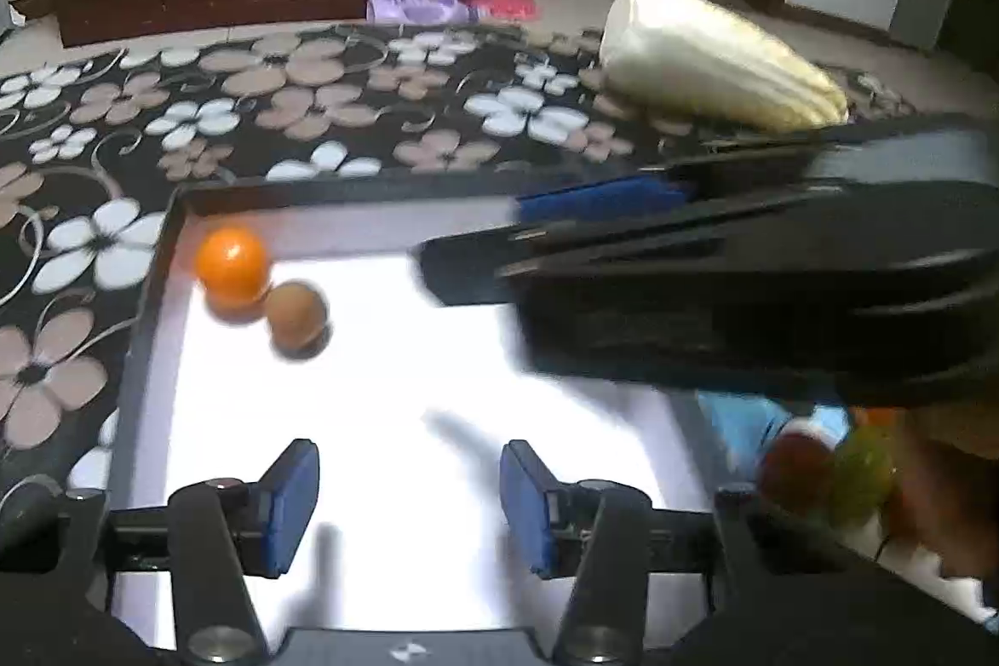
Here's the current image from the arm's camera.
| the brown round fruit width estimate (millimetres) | 22 |
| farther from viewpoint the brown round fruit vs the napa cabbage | napa cabbage |
